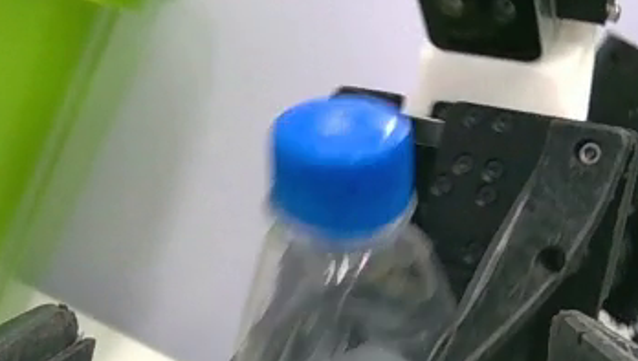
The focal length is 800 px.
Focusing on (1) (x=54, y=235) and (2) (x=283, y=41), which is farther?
(2) (x=283, y=41)

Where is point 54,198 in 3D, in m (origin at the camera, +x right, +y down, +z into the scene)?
(-0.200, 0.015, 0.606)

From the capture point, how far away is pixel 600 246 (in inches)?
8.40

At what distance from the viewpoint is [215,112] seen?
0.824 m

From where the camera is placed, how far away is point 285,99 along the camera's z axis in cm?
81.6

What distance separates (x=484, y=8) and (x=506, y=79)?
0.024 meters

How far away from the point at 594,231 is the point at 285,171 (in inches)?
3.64

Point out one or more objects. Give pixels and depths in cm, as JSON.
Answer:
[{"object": "bottle", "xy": [336, 317], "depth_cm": 17.2}]

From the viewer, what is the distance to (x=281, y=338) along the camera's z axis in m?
0.175

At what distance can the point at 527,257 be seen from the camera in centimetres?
20.5

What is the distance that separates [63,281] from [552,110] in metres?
0.737

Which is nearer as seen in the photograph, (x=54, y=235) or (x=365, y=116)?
(x=365, y=116)

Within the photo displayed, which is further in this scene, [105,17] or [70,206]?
[70,206]

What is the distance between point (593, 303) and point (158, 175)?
26.57 inches

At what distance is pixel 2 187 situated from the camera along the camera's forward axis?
19.98 inches

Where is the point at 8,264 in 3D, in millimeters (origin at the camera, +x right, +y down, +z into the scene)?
(-218, 60, 560)

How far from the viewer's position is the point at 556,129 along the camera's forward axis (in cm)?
22.1

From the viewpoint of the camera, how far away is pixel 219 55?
0.811 m
